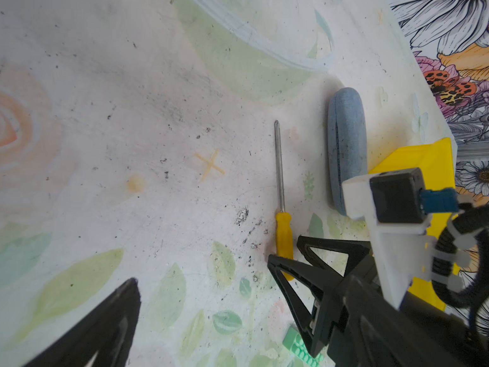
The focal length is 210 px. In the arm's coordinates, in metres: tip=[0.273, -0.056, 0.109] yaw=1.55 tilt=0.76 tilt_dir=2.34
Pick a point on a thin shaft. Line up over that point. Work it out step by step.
Thin shaft: pixel (280, 165)
Where the gripper would land: (176, 242)
Offset right in the picture ≈ 0.114 m
Offset up in the picture ≈ 0.064 m
Picture right, in the arm's axes = (cos(yaw), sin(yaw)) = (cos(1.55), sin(1.55)) = (0.021, 1.000)
Picture up, in the arm's axes = (-sin(yaw), cos(yaw)) = (-1.000, 0.021)
Move = offset right × picture right + offset up × picture up = 0.114 × (0.021, 1.000) + 0.064 × (-1.000, 0.021) = (-0.062, 0.115) m
Target = tip + move = (0.273, -0.056) + (-0.062, 0.115) = (0.211, 0.059) m
Distance to move = √((-0.062)² + 0.115²) = 0.131 m
Lined up to begin with (within 0.02 m)? 0.131 ≥ 0.02, so no
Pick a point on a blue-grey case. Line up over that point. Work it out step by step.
Blue-grey case: pixel (347, 146)
Where the gripper would land: (176, 242)
Offset right in the picture ≈ 0.204 m
Offset up in the picture ≈ 0.090 m
Picture right, in the arm's axes = (cos(yaw), sin(yaw)) = (cos(1.55), sin(1.55)) = (0.021, 1.000)
Picture up, in the arm's axes = (-sin(yaw), cos(yaw)) = (-1.000, 0.021)
Move = offset right × picture right + offset up × picture up = 0.204 × (0.021, 1.000) + 0.090 × (-1.000, 0.021) = (-0.086, 0.206) m
Target = tip + move = (0.273, -0.056) + (-0.086, 0.206) = (0.187, 0.150) m
Distance to move = √((-0.086)² + 0.206²) = 0.223 m
Lined up to begin with (within 0.02 m)? 0.223 ≥ 0.02, so no
